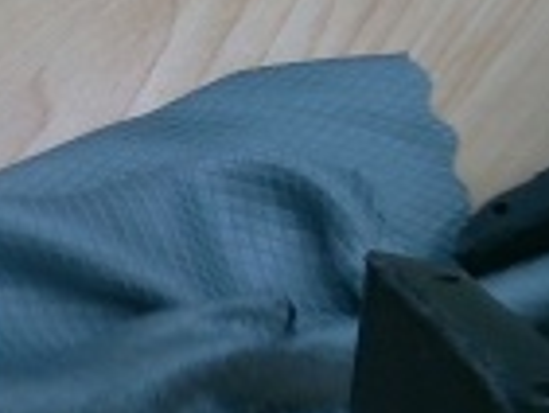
Taking depth into account, what's the distance between the cloth seen at (181, 286) and point (118, 150)? Say it as you would aloud. thirty-eight millimetres
Distance, point (547, 266) to point (371, 5)? Say it as you would aloud. ninety-four millimetres
does the cloth seen at (181, 286) sit further than 83 millimetres away from the lens yes
So how far away from us is point (1, 333) in this picture? Say it as you would aloud. one hundred fifty-two millimetres
From the camera, how far is point (371, 5)? Say it as you would aloud. two hundred thirty-five millimetres
Is the separation between point (547, 266) and the camera under 100 millimetres? no
Compare point (5, 251) with point (118, 150): which one is closer to the camera? point (5, 251)
